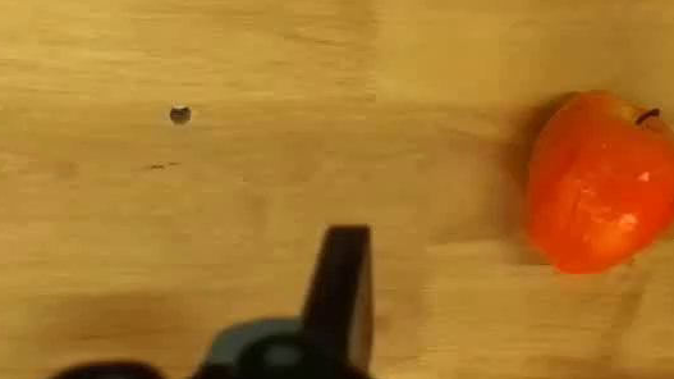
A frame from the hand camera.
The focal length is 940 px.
### So how far is the red apple @ (x=597, y=197) from point (x=650, y=192) (centimeters)? Digits only.
2.4

### Are the camera and the red apple @ (x=597, y=197) less than 20 centimetres apart? Reply YES or NO.
NO.

### Tell me the distance from the camera to point (x=650, y=192). Report lengths in centimeters. Digits only.
40.8

### Work out how far point (x=559, y=97) is from the camera's viewpoint. Report lengths in centimeters. Digits only.
46.0

### How far is point (x=282, y=46) from where the picture was taken (centimeters)? Digits only.
43.0

### Let me know the depth of point (x=601, y=233). Report lengths in centimeters. Digits only.
41.8

